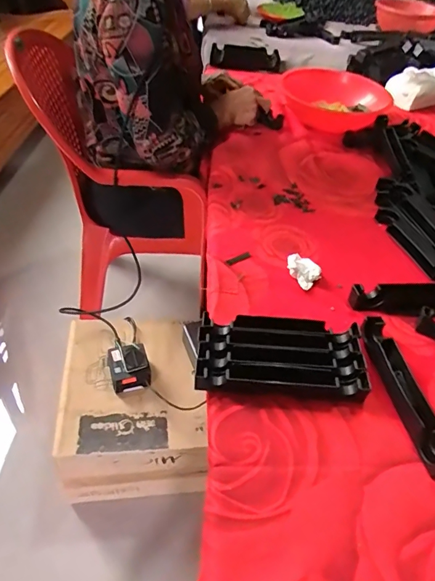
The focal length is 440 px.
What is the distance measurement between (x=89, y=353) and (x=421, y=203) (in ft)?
2.31

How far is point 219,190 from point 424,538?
62.9 centimetres

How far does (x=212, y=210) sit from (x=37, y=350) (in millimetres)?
1019

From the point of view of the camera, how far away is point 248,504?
422 millimetres

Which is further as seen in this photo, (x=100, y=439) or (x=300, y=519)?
(x=100, y=439)

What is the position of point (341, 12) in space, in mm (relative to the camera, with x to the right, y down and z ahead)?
(665, -1491, 2344)

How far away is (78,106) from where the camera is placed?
1.93 m

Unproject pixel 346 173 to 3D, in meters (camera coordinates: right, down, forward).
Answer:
(0.271, -0.246, 0.917)

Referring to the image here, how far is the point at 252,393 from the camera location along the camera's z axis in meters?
0.50

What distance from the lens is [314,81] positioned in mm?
1131

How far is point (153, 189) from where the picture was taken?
2.861 feet

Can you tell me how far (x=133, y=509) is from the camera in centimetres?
86.8

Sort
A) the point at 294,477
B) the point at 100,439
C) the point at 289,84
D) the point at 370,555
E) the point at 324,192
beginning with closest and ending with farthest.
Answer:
the point at 370,555
the point at 294,477
the point at 100,439
the point at 324,192
the point at 289,84

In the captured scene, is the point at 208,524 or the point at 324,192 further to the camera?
the point at 324,192

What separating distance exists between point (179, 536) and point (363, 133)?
37.16 inches

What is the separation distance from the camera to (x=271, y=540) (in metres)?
0.40

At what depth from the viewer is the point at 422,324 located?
1.955ft

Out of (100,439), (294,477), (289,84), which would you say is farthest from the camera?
(289,84)

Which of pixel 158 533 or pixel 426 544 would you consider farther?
pixel 158 533

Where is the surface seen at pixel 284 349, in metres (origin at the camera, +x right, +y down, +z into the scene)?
(0.081, 0.071, 0.527)

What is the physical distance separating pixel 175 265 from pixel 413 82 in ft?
2.70

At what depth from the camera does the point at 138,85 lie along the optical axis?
76.6 cm

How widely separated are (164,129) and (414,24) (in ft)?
5.79
